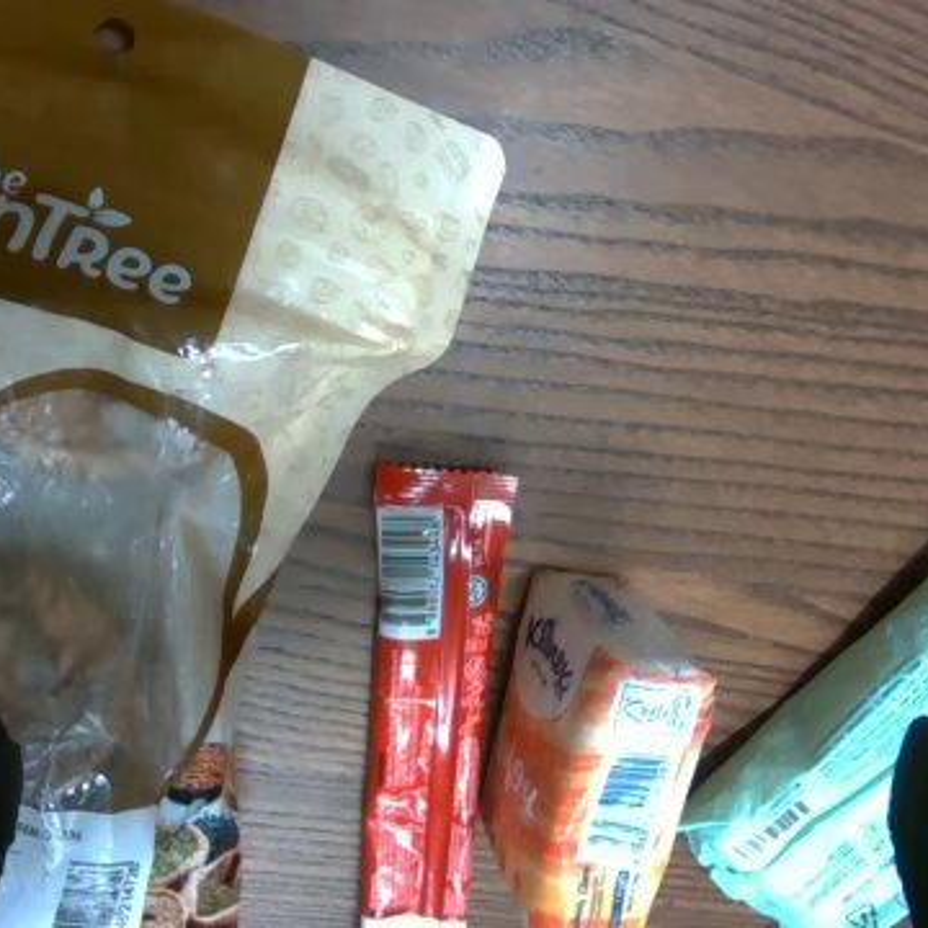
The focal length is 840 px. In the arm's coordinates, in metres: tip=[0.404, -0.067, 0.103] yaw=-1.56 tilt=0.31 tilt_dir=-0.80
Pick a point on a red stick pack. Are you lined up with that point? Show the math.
Red stick pack: pixel (439, 506)
Going straight down, the gripper lands at: (335, 498)
Gap right in the picture ≈ 0.023 m
Gap up in the picture ≈ -0.001 m
Picture right, in the arm's axes = (cos(yaw), sin(yaw)) = (cos(-1.56), sin(-1.56)) = (0.011, -1.000)
Picture up, in the arm's axes = (-sin(yaw), cos(yaw)) = (1.000, 0.011)
Move = gap right × picture right + gap up × picture up = 0.023 × (0.011, -1.000) + (-0.001) × (1.000, 0.011) = (-0.001, -0.023) m
New position = tip + move = (0.404, -0.067) + (-0.001, -0.023) = (0.403, -0.090) m
Distance to move = √((-0.001)² + (-0.023)²) = 0.023 m
Lined up (within 0.02 m)? 0.023 ≥ 0.02, so no
